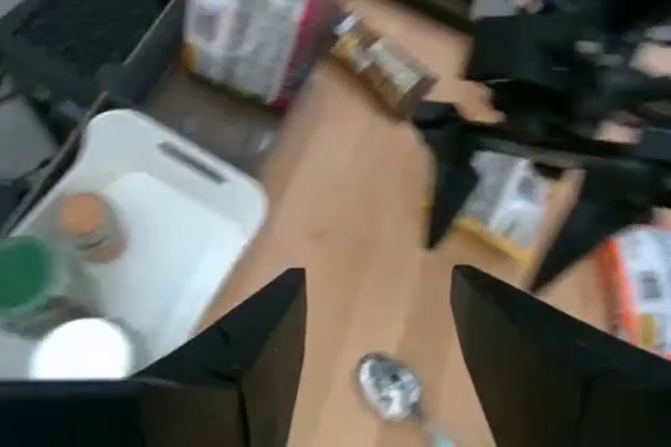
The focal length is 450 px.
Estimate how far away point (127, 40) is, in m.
0.75
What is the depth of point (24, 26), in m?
0.71
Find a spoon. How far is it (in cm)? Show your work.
Pixel: (388, 379)
Endpoints: (382, 418), (420, 393)
Size in the image = √((420 − 382)² + (418 − 393)²) = 45 px
True size ≈ 3.7 cm
Distance = focal length × true size / size in the image = 450 × 3.7 / 45 = 37.0 cm
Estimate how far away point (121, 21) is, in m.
0.76
